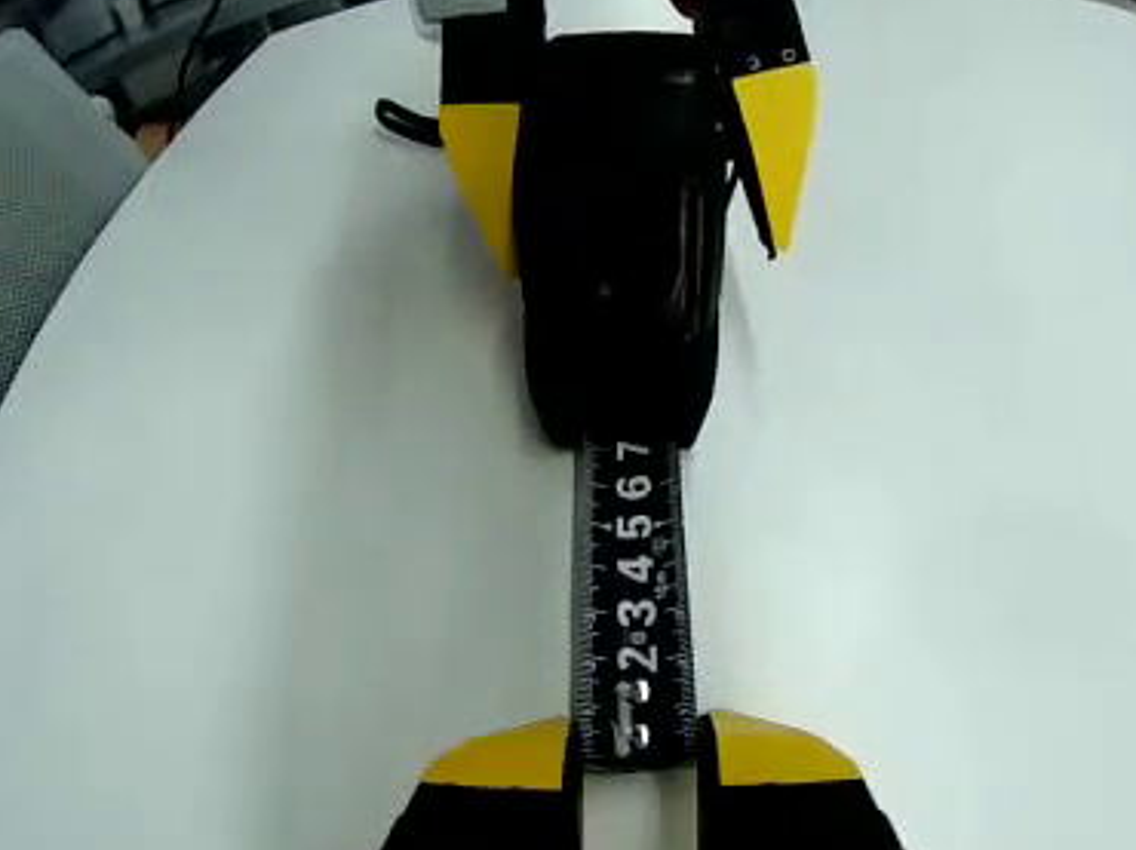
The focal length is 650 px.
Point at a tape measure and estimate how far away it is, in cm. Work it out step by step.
Pixel: (630, 578)
Edges: (575, 606), (686, 606)
Size in the image = 686 - 575 = 111 px
True size ≈ 2.2 cm
Depth = focal length · true size / size in the image = 650 · 2.2 / 111 = 12.9 cm
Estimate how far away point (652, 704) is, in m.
0.113
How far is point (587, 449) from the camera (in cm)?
14.8
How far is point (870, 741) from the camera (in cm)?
12.0
